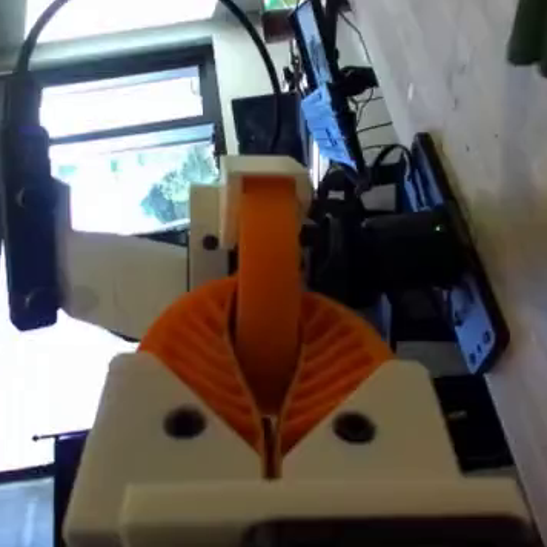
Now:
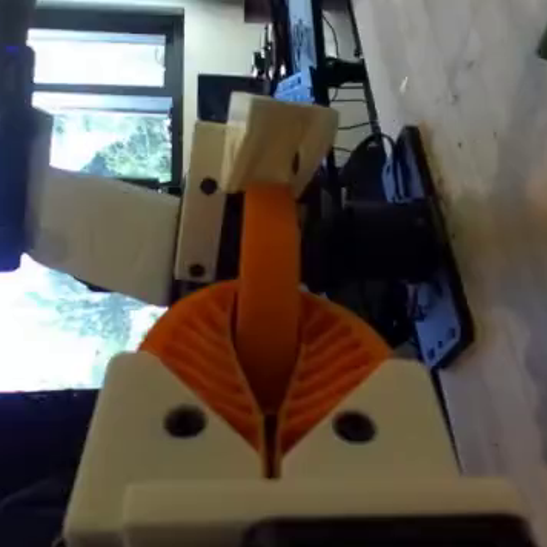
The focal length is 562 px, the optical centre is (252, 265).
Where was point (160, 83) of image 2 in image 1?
[200, 112]
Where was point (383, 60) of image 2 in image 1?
[388, 69]
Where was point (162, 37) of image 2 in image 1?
[195, 68]
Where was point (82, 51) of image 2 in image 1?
[121, 94]
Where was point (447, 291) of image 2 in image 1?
[477, 294]
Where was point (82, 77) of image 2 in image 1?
[124, 119]
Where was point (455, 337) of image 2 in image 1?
[490, 340]
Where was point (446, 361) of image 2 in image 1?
[487, 366]
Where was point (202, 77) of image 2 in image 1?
[235, 102]
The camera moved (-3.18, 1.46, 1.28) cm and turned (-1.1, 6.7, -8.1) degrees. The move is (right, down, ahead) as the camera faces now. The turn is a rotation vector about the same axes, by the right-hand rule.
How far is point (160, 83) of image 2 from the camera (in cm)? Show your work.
In image 1: (200, 112)
Lens distortion: small
Corrected for the turn = (200, 112) rotated by (1.1, -6.7, 8.1) degrees = (156, 87)
Parallax in x = 156 - 160 = -4 px, too small to triangulate
Depth ≈ 287.1 cm
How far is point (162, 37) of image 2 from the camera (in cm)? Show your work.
In image 1: (195, 68)
Lens distortion: small
Corrected for the turn = (195, 68) rotated by (1.1, -6.7, 8.1) degrees = (157, 42)
Parallax in x = 157 - 162 = -5 px, too small to triangulate
Depth ≈ 294.6 cm
